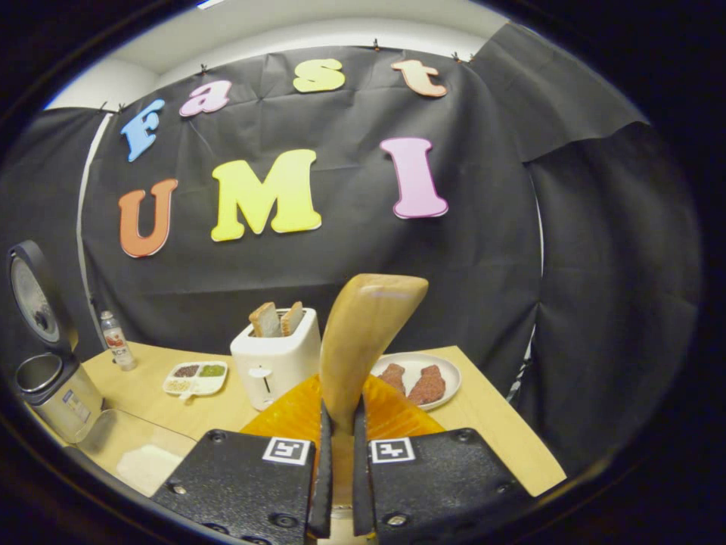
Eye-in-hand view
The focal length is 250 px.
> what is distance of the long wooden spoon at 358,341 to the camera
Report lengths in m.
0.085 metres
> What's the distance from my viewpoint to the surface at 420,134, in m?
0.678 metres
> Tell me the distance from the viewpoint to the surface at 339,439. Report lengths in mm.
78 millimetres
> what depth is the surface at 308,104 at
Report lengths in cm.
65.5 centimetres
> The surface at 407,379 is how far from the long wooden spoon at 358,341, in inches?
17.8 inches
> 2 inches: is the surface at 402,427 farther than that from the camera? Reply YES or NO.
YES
